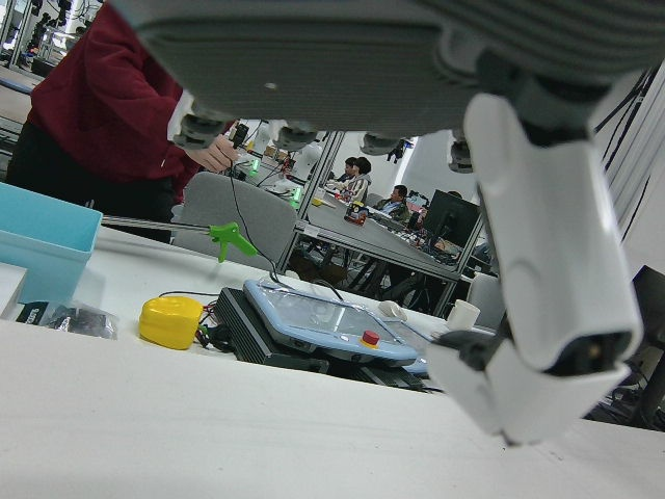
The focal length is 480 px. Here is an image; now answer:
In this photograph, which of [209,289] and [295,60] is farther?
[209,289]

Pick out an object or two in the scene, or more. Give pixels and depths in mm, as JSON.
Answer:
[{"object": "red sleeve", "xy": [105, 99], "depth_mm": 1065}]

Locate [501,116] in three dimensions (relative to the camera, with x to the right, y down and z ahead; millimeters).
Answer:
(28, -22, 80)

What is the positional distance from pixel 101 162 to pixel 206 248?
0.347 meters

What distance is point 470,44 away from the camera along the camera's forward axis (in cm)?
7.5

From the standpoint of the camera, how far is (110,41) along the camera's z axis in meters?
1.056

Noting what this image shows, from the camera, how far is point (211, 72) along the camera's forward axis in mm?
89

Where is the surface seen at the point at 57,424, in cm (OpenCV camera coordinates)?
(-22.7, 14.6, 39.3)

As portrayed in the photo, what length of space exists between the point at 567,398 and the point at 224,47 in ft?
0.285

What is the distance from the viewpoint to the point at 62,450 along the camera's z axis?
0.370m

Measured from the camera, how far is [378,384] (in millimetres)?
791

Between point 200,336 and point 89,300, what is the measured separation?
0.186 meters

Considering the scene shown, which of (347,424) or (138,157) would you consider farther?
(138,157)

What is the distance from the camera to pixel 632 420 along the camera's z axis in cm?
129.4

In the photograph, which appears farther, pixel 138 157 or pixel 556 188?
pixel 138 157

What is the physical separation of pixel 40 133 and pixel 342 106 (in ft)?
4.304

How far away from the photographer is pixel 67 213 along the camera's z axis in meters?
0.852

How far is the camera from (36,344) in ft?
1.573
